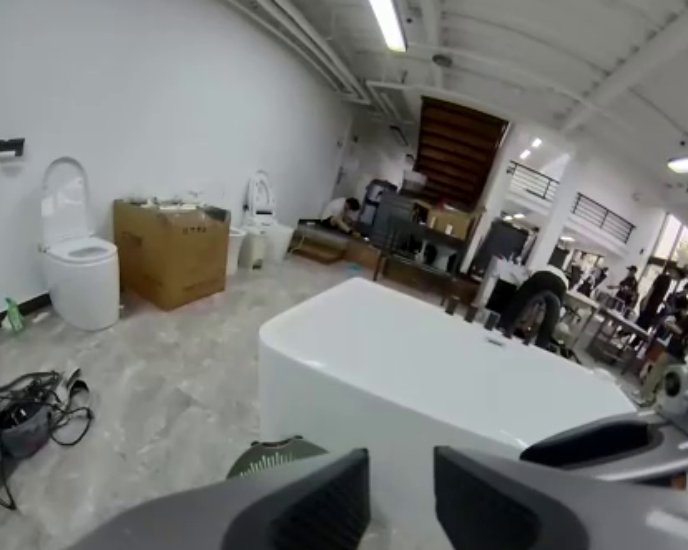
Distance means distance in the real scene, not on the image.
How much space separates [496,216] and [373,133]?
11.143 ft

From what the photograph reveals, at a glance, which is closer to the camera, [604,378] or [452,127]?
[604,378]

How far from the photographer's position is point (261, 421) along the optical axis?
68.8 centimetres

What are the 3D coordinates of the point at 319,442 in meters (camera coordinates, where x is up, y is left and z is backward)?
(-0.444, 0.083, -0.585)

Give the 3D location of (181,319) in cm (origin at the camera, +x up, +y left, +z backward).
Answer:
(-24.7, 106.4, -154.4)

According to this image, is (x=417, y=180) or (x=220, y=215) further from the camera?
(x=417, y=180)

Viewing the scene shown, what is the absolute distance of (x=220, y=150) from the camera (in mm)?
2461

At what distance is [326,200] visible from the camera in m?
4.787

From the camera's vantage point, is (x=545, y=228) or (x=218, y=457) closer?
(x=218, y=457)

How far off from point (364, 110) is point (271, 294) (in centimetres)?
429.1

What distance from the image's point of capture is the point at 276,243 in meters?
2.966

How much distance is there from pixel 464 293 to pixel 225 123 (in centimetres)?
343.3

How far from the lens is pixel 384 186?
432.7cm

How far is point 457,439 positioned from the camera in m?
0.412

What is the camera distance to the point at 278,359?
1.896 ft

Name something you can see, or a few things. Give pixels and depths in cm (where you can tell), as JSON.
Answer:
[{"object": "basket", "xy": [273, 452], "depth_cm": 59.9}, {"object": "tub", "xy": [411, 373]}]

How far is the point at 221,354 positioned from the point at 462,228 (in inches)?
119.28

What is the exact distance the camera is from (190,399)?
38.41 inches
